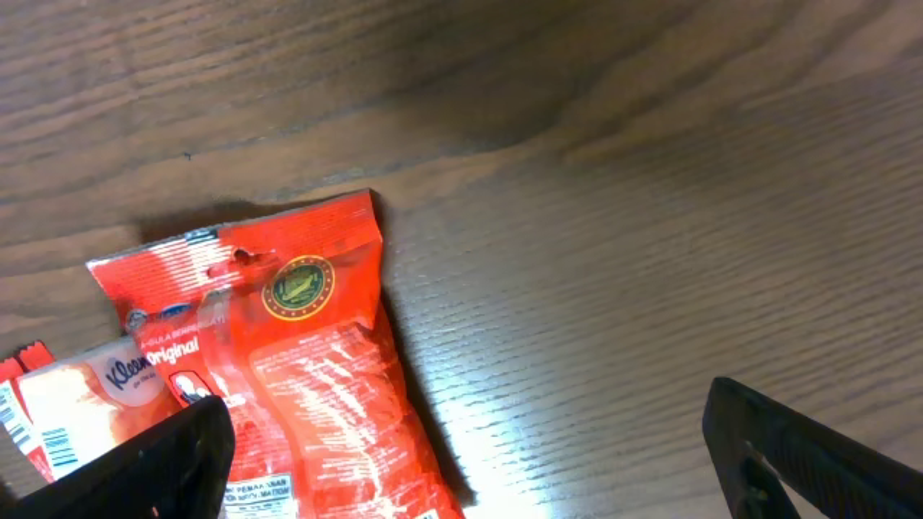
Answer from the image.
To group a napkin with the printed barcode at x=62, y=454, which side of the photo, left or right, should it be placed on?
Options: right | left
left
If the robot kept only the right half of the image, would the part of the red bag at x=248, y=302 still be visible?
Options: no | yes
no
